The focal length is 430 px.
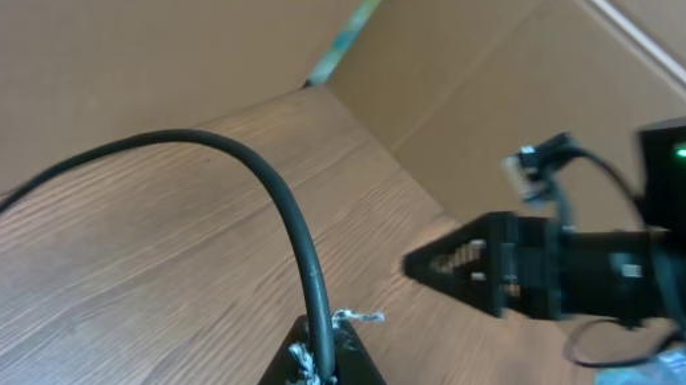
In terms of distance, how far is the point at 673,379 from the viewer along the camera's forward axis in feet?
2.679

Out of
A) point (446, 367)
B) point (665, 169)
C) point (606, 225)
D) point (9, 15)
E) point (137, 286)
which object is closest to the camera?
point (665, 169)

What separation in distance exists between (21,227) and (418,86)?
0.669 m

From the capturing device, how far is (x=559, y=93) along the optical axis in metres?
0.709

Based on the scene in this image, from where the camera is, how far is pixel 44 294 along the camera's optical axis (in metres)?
0.432

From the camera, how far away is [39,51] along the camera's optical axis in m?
0.369

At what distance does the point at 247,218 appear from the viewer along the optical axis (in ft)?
2.052

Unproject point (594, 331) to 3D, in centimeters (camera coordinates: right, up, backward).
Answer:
(48.5, -26.7, -84.6)

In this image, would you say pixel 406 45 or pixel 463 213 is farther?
pixel 463 213

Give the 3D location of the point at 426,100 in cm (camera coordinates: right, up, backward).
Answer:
(16.0, 17.9, -83.8)

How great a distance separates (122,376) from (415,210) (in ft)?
1.883

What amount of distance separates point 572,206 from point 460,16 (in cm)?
39.0

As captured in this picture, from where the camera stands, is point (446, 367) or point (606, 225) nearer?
point (446, 367)

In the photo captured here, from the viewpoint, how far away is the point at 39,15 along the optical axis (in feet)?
1.130

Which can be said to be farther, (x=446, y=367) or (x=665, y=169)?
(x=446, y=367)

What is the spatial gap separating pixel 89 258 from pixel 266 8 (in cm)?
38.8

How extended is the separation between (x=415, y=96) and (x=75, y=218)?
61.5 centimetres

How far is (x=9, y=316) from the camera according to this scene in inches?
15.96

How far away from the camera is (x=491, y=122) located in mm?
788

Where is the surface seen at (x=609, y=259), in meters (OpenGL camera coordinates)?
(0.168, -0.042, -0.277)

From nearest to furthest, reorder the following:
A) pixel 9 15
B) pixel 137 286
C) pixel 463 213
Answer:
pixel 9 15 < pixel 137 286 < pixel 463 213

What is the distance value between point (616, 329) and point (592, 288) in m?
0.680

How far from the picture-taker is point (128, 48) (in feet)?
1.466
